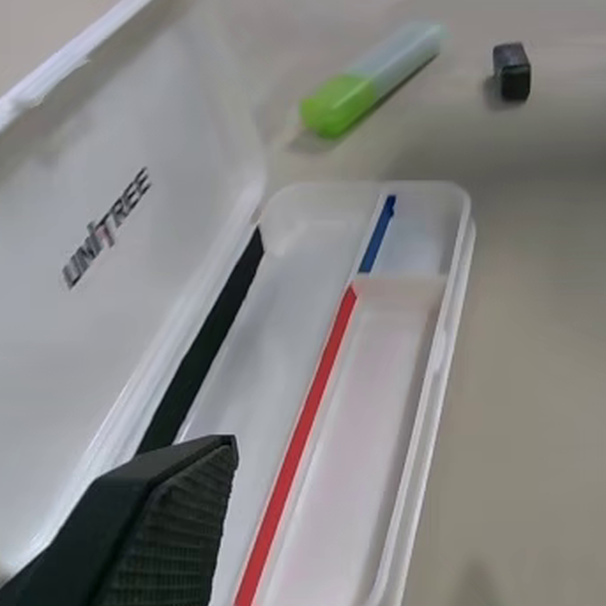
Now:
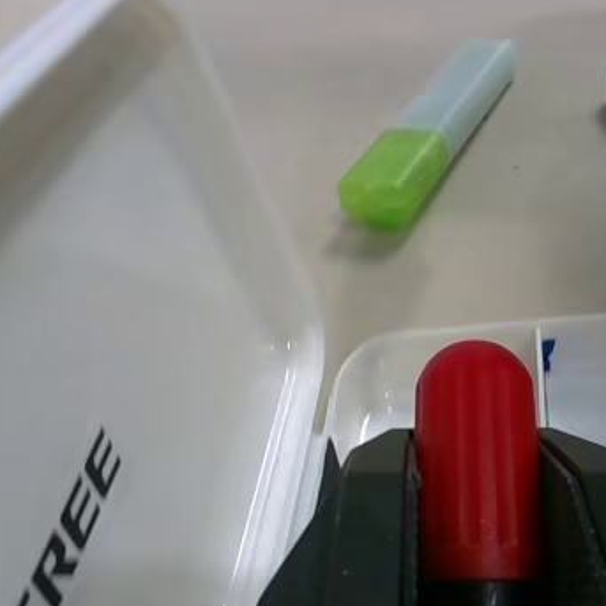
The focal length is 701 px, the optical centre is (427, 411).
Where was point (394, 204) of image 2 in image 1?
[331, 119]
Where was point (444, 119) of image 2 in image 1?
[375, 72]
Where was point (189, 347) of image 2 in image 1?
[187, 152]
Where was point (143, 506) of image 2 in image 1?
[157, 211]
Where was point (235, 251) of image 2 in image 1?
[218, 116]
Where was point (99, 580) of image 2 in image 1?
[138, 227]
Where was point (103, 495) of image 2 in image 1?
[141, 194]
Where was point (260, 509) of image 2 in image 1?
[214, 250]
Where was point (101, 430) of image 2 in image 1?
[144, 167]
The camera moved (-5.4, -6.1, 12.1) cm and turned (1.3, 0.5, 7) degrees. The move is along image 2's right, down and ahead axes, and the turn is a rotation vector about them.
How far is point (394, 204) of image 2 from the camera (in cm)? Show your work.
Match in image 1: (331, 119)
Lens distortion: small
With the camera's turn undone = (331, 119) rotated by (-1.3, -0.5, -7) degrees = (292, 151)
Parallax in x = 292 - 394 = -102 px
Pixels from centre = 292 - 427 = -135 px
Depth = (focal length * move right - pixels from centre * move ahead) / parallax = (701 * (-5.4) - (-135) * 12.1) / (-102) = (-3785.4 - (-1633.5)) / (-102) = -2151.9 / (-102) = 21.1 cm
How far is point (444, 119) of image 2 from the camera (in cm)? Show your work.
Match in image 1: (375, 72)
Lens distortion: small
With the camera's turn undone = (375, 72) rotated by (-1.3, -0.5, -7) degrees = (330, 100)
Parallax in x = 330 - 444 = -114 px
Pixels from centre = 330 - 427 = -97 px
Depth = (focal length * move right - pixels from centre * move ahead) / parallax = (701 * (-5.4) - (-97) * 12.1) / (-114) = (-3785.4 - (-1173.7)) / (-114) = -2611.7 / (-114) = 22.9 cm
